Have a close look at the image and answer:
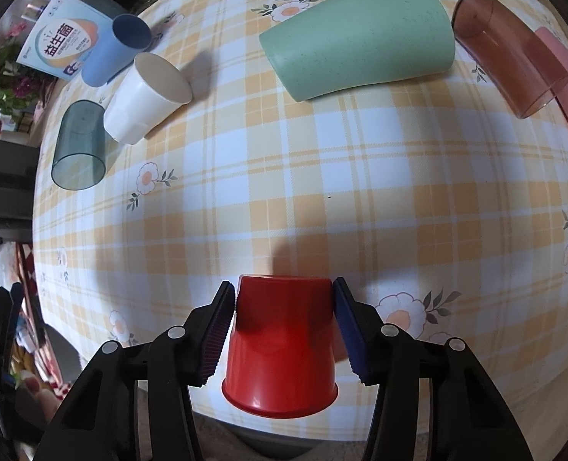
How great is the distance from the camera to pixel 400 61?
0.314 ft

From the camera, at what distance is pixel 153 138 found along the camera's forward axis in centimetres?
18.8

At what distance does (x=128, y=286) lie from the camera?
19.4 centimetres

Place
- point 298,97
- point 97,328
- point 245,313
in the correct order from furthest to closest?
point 97,328
point 298,97
point 245,313

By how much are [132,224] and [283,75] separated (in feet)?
0.605

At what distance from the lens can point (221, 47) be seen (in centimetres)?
17.0

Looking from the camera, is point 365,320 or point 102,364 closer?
point 102,364

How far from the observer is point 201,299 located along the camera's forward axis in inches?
6.62

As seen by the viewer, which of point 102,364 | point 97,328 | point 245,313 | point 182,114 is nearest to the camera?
point 102,364

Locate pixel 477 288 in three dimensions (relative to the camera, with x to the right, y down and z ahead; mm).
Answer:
(128, 38, 114)

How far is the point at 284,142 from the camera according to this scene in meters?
0.152

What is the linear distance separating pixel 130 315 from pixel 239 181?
17.9 cm

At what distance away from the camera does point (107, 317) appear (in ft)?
0.687

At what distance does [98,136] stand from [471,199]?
347 mm

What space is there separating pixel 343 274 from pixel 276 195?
66 millimetres

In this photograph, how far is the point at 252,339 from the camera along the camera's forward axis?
0.100 metres

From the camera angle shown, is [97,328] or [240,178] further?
[97,328]

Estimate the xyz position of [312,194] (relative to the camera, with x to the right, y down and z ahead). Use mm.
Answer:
(18, -22, 146)

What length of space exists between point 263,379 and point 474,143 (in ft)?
0.627

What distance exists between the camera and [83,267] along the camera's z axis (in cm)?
22.5

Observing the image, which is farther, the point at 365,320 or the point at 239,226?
the point at 239,226

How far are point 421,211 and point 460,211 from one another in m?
0.029

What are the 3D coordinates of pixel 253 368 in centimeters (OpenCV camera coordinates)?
(-1.4, 6.4, 9.5)
